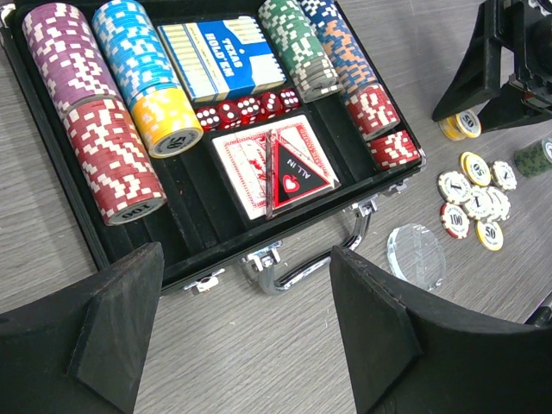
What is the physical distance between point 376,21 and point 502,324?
465mm

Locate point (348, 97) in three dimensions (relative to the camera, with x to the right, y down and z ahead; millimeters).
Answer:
(65, -99, 340)

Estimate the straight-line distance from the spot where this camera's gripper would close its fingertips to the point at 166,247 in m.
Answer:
0.104

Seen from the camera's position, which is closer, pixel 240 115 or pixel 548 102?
pixel 240 115

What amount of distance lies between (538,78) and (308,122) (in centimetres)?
23.5

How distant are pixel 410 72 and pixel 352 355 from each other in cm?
41.7

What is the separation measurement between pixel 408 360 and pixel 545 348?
0.115 ft

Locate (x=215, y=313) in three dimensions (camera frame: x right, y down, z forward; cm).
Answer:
(-4.2, 7.3, 25.4)

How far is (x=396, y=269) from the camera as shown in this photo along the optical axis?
13.37 inches

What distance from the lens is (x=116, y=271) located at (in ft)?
0.350

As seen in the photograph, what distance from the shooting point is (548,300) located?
17.12 inches

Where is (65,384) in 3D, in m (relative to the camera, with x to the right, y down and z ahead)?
(-0.042, 0.035, 0.071)

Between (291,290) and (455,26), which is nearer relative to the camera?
(291,290)

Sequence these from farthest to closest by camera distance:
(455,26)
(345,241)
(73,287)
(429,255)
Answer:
(455,26) → (429,255) → (345,241) → (73,287)

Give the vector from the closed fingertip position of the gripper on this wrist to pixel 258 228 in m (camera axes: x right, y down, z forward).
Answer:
(0.001, -0.004, 0.095)

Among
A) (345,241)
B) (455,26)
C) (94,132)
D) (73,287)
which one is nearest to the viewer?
(73,287)

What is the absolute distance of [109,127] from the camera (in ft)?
0.693

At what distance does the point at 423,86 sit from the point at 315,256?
0.919ft

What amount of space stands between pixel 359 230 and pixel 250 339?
0.127 meters

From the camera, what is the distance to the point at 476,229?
1.354ft

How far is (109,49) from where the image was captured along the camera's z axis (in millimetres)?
241

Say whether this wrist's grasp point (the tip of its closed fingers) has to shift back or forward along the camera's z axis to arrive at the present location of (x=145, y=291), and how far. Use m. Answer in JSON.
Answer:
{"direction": "back", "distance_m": 0.024}

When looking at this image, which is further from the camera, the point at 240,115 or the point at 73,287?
the point at 240,115

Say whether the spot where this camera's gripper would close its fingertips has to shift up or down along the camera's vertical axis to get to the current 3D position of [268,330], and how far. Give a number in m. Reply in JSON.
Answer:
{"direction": "down", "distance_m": 0.070}

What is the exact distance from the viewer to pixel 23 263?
8.25 inches

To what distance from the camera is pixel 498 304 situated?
392 millimetres

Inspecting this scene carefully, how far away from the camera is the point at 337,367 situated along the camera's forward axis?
28.4cm
